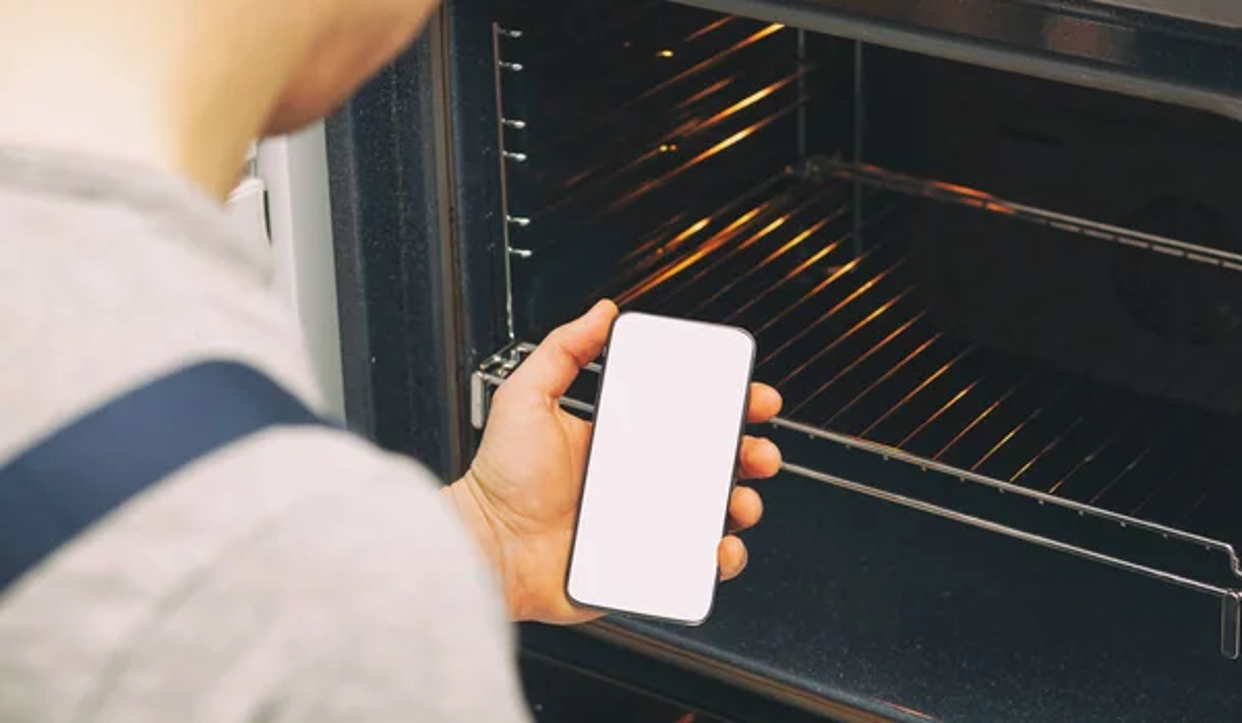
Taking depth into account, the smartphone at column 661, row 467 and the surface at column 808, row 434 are 0.6ft apart.
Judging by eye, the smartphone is 5.1ft from the camera.
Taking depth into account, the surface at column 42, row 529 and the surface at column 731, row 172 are 3.3ft apart.
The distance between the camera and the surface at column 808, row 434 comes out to 5.7ft.
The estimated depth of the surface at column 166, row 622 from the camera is 2.9ft.
